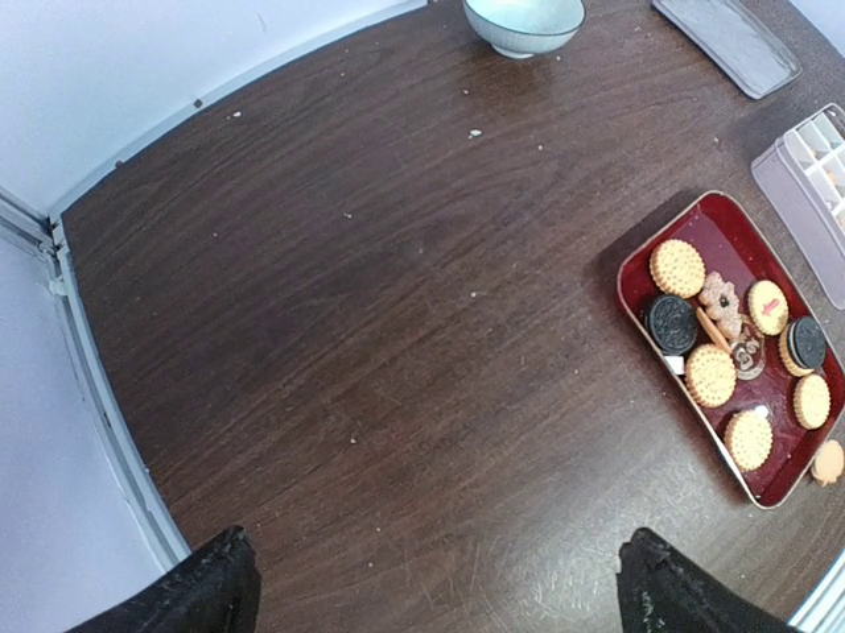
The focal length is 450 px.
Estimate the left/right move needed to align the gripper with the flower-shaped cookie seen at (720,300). Right by 22.7 centimeters
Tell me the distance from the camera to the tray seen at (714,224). 33.2 centimeters
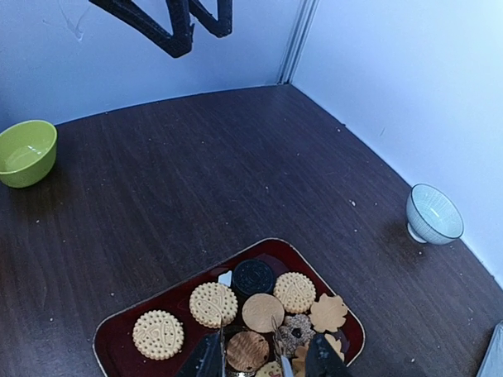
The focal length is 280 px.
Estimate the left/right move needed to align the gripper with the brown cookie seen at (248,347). Left by 1.2 centimeters
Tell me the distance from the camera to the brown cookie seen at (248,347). 23.9 centimeters
